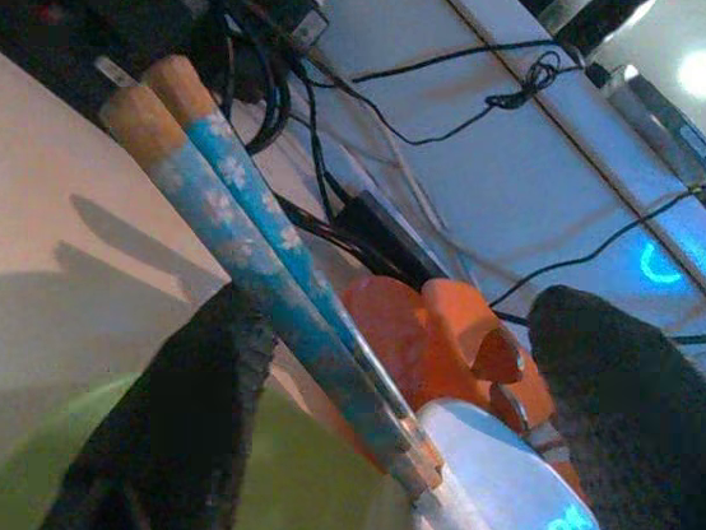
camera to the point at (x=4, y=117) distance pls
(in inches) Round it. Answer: 8 inches.
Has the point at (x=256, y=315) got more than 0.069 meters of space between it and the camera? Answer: Yep.
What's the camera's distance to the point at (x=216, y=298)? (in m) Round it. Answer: 0.09 meters.
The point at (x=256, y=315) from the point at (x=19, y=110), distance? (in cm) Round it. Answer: 20 centimeters.
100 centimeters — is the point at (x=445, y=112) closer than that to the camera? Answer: Yep.
